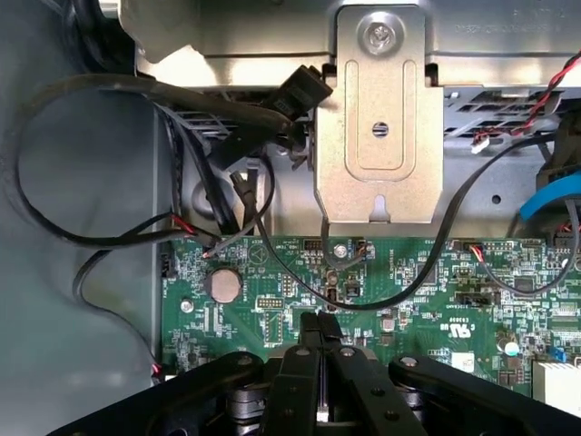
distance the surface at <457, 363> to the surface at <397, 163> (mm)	148
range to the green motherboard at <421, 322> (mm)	218
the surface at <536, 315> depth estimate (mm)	214
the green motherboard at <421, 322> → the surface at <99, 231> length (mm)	185
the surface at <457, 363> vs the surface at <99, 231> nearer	surface at <99, 231>
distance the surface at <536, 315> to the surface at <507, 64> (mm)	155
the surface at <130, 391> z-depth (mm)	190
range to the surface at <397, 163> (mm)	137
